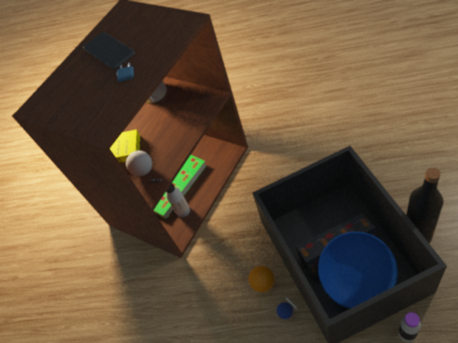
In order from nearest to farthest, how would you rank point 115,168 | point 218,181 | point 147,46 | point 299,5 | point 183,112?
point 115,168 < point 147,46 < point 183,112 < point 218,181 < point 299,5

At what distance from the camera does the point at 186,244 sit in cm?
137.6

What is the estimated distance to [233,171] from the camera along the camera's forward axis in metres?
1.51

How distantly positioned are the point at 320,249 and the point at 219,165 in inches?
18.59

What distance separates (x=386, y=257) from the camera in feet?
3.79

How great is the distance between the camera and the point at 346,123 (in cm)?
152.2

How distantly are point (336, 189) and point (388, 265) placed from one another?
0.31m

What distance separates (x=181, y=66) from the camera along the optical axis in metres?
1.34

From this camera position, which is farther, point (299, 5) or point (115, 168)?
point (299, 5)

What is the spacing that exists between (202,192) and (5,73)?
123.4 centimetres

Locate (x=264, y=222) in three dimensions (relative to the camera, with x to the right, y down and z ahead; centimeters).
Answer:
(9.9, 14.4, 129.5)

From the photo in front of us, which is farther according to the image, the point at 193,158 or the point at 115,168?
the point at 193,158

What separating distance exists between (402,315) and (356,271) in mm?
150

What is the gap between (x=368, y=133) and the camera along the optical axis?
148.2cm

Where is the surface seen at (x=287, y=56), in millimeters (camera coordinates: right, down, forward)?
(224, -443, 1767)

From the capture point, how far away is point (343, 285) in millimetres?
1178

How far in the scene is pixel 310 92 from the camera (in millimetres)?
1635
